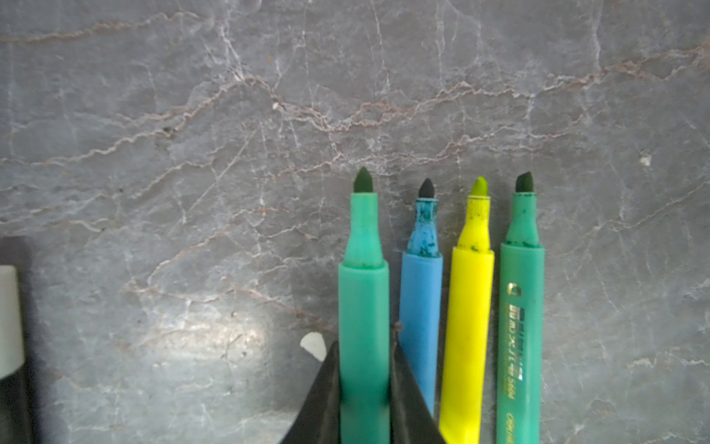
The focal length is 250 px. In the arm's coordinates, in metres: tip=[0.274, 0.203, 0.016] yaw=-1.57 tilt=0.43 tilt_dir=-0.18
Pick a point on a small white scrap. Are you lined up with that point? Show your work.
Small white scrap: at (311, 343)
Spot straight below the gripper: (361, 356)
Offset right in the image ~ -0.019 m
Offset up in the image ~ 0.002 m
Image right, in the arm's axes = (cos(yaw), sin(yaw)) = (cos(-1.57), sin(-1.57)) = (0.001, -1.000)
Image up, in the arm's axes = (-sin(yaw), cos(yaw)) = (1.000, 0.001)
Move = offset right * image right + offset up * image up = -0.019 * (0.001, -1.000) + 0.002 * (1.000, 0.001) = (0.002, 0.019) m
Goal = tip + move = (0.274, 0.203) + (0.002, 0.019) = (0.276, 0.222) m
Length of the move = sqrt(0.002**2 + 0.019**2) = 0.019 m
Lined up (within 0.02 m)? 0.019 < 0.02, so yes
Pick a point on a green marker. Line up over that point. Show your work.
Green marker: at (363, 272)
Spot straight below the gripper: (361, 356)
Offset right in the image ~ -0.001 m
Offset up in the image ~ 0.036 m
Image right, in the arm's axes = (cos(yaw), sin(yaw)) = (cos(-1.57), sin(-1.57)) = (0.001, -1.000)
Image up, in the arm's axes = (-sin(yaw), cos(yaw)) = (1.000, 0.001)
Move = offset right * image right + offset up * image up = -0.001 * (0.001, -1.000) + 0.036 * (1.000, 0.001) = (0.036, 0.001) m
Goal = tip + move = (0.274, 0.203) + (0.036, 0.001) = (0.310, 0.204) m
Length of the move = sqrt(0.036**2 + 0.001**2) = 0.036 m
Lined up before moving (within 0.02 m)? 0.036 >= 0.02, so no
